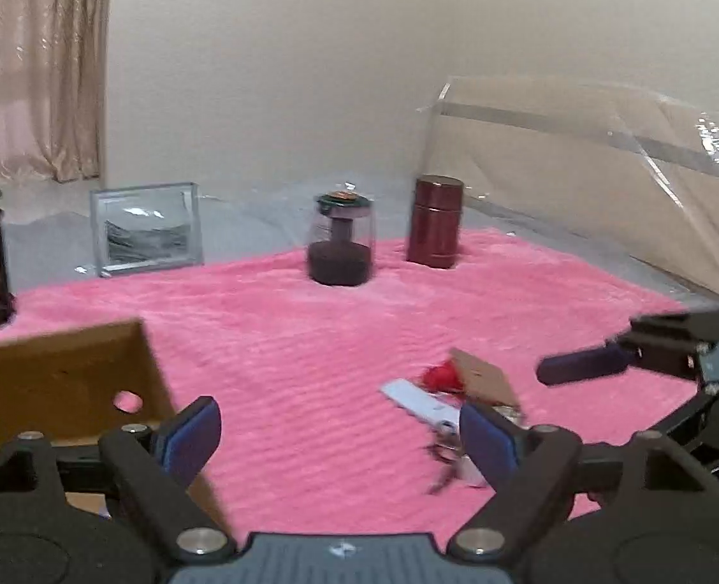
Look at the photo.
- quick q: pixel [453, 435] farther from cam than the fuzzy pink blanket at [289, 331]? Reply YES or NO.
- NO
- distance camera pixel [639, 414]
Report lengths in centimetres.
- Around 54.5 centimetres
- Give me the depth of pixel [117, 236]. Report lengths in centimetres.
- Around 83.7 centimetres
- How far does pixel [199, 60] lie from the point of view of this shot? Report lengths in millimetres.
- Around 1292 millimetres
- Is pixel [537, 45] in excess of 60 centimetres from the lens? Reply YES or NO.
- YES
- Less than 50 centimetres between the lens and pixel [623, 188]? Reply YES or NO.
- NO
